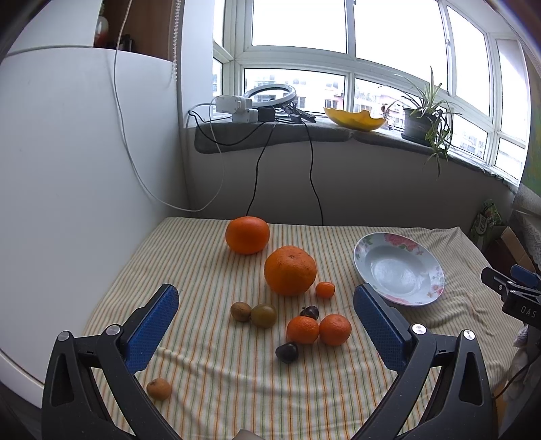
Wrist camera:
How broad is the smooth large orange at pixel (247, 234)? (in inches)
3.0 in
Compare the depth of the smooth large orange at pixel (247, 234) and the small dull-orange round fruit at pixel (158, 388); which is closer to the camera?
The small dull-orange round fruit
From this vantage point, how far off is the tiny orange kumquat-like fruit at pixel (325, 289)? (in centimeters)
27.5 cm
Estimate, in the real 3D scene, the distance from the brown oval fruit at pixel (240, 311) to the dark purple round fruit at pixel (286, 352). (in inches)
3.1 in
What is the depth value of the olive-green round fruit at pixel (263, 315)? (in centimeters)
23.2 cm
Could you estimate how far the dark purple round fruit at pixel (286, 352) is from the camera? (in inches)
7.6 in
